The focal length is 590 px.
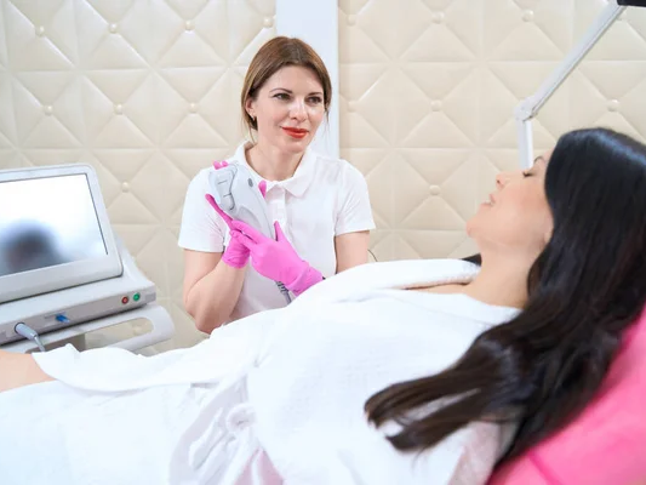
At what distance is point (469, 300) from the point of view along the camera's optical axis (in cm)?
102

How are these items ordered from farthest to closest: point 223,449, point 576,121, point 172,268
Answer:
point 172,268 > point 576,121 > point 223,449

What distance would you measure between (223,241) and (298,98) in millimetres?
462

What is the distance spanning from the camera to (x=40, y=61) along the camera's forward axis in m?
2.36

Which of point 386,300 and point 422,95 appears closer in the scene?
point 386,300

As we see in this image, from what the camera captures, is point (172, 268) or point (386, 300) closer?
point (386, 300)

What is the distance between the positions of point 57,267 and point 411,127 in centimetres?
126

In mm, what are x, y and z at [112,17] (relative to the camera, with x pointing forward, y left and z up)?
(2284, 806, 860)

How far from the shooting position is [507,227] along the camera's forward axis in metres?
1.04

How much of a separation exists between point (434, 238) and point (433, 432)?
4.76ft

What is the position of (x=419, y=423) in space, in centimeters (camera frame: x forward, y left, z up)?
(82, -13, -25)

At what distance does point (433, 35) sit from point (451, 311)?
1369 millimetres

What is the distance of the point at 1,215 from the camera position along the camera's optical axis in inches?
62.5

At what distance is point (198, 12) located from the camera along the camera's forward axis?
222 centimetres

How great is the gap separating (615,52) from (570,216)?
1335 mm

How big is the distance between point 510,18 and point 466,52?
0.59 feet

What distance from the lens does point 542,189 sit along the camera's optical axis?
3.37 ft

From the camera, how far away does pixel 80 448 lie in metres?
0.98

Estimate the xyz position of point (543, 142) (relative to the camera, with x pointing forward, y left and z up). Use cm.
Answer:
(209, -78, 35)

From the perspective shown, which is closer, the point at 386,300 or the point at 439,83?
the point at 386,300

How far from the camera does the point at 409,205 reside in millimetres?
2208

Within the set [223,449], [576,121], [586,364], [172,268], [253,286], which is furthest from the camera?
[172,268]

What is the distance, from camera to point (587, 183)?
3.06 ft
